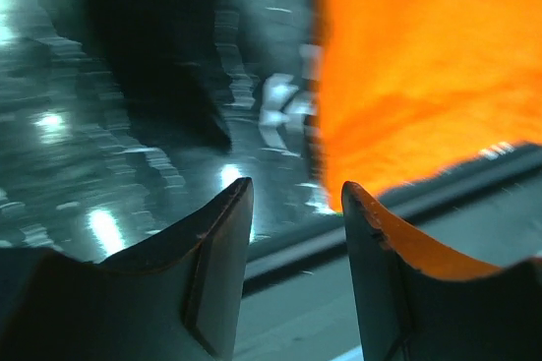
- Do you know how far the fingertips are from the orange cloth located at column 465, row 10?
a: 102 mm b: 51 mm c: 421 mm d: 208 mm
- a
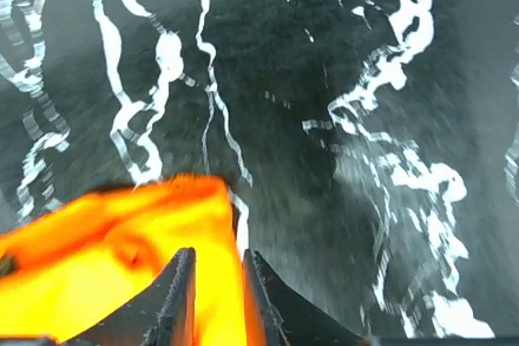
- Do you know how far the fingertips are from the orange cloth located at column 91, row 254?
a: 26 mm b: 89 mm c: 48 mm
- b
